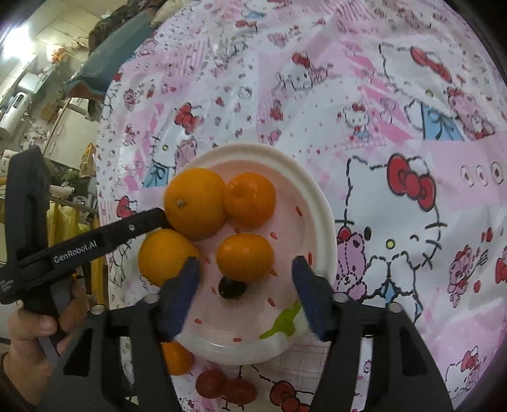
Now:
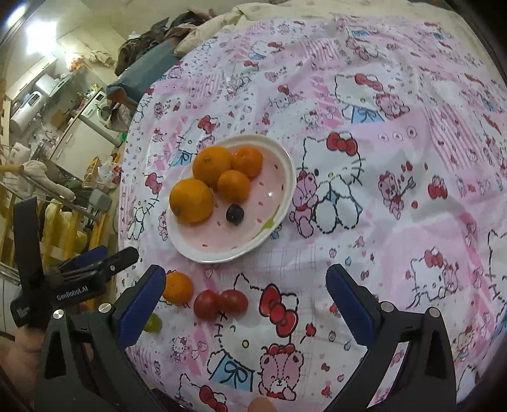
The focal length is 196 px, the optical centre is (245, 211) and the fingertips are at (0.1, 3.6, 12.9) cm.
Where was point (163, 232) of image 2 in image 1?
[147, 284]
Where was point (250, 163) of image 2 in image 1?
[256, 210]
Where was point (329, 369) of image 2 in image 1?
out of view
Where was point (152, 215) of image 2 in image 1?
[131, 259]
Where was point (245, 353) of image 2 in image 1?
out of view
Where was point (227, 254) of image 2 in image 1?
[227, 353]
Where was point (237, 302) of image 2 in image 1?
[243, 394]
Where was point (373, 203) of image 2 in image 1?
[437, 294]
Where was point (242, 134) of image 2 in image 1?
[239, 140]
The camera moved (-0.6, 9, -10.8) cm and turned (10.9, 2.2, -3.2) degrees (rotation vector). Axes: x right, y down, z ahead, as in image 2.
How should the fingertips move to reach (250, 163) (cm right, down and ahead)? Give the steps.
In image 1: (256, 210)
Lens distortion: small
Corrected for the turn = (256, 210) rotated by (-10.9, -2.2, 3.2) degrees = (248, 248)
Disparity in y = 248 − 163 = 85 px
Pixels from centre = 248 − 211 = 37 px
Depth = (focal length × move down − pixels from centre × move ahead) / disparity = (196 × 9 − 37 × (-10.8)) / 85 = (1764 − (-399.6)) / 85 = 2163.6 / 85 = 25.5 cm
Right of the camera = (x − centre x) × depth / focal length = (250 − 245) × 25.5 / 196 = 0.7 cm
Down from the camera = (y − centre y) × depth / focal length = (163 − 211) × 25.5 / 196 = -6.2 cm
From the fingertips = (right, down, depth) − fingertips = (0.7, -6.2, 25.5) − (0.1, 3.6, 12.9) = (0.6, -9.8, 12.6) cm
Is that point where the fingertips would close? no
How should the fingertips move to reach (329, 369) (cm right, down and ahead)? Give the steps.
In image 1: out of view, so can't triangulate
Depth by eye ≈ 11.8 cm
Right of the camera ≈ 7.3 cm
Down from the camera ≈ 13.9 cm
From the fingertips = (right, down, depth) − fingertips = (7.3, 13.9, 11.8) − (0.1, 3.6, 12.9) = (7.2, 10.3, -1.1) cm
Is that point where the fingertips would close? no
